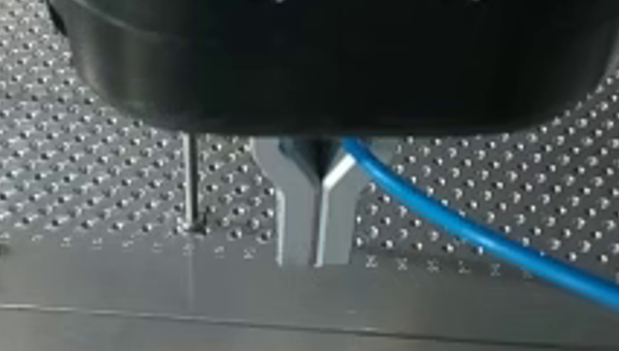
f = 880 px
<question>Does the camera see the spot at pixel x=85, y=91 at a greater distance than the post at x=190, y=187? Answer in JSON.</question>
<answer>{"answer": true}</answer>
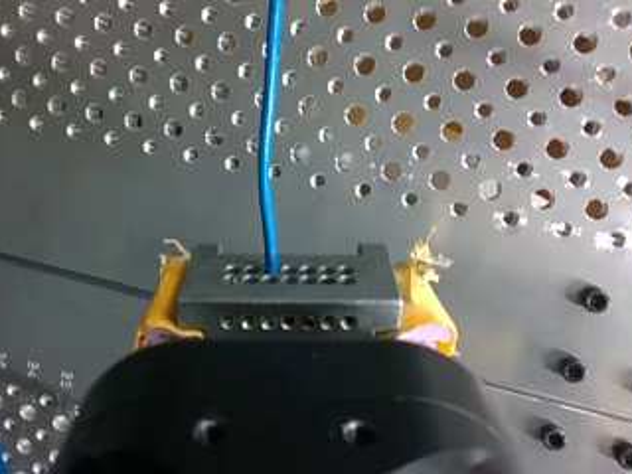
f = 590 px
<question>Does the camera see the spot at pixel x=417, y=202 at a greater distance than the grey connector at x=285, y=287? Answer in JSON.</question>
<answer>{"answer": true}</answer>
